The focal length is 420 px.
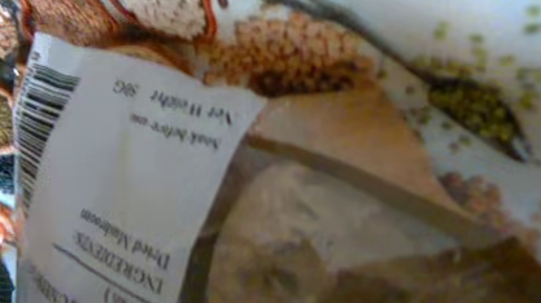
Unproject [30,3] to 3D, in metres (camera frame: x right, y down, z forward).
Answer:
(-0.048, -0.030, 0.081)

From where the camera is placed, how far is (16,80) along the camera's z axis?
85 millimetres

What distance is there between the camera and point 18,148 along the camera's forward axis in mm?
86

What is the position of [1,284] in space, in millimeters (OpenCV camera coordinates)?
(-49, 24, 76)

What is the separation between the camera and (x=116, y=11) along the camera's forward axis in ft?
0.266

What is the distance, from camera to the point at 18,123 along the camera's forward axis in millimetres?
86

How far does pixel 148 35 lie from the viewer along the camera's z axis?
0.083 metres

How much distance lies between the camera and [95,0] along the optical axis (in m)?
0.081

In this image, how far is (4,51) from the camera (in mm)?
84

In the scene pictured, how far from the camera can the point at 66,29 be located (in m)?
0.083

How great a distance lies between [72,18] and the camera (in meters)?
0.082
